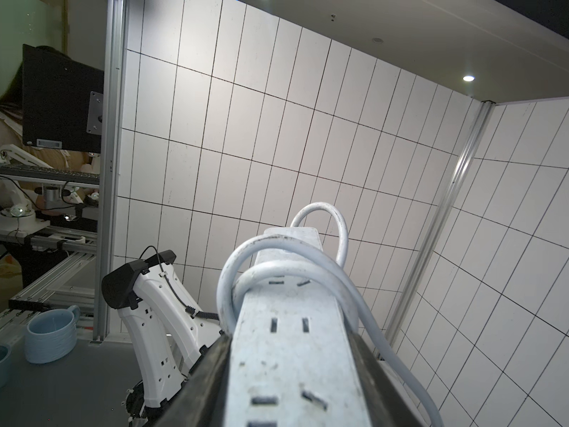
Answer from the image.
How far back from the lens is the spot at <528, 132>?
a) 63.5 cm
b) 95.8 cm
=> a) 63.5 cm
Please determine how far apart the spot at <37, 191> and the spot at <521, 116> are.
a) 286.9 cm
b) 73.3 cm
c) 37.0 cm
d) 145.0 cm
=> d) 145.0 cm
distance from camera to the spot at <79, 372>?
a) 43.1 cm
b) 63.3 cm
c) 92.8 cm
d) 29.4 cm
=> b) 63.3 cm
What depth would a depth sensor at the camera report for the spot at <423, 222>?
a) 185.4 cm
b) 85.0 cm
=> b) 85.0 cm
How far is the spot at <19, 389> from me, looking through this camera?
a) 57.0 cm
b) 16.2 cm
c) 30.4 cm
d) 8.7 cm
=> a) 57.0 cm
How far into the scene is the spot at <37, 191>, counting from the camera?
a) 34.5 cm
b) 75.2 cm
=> b) 75.2 cm
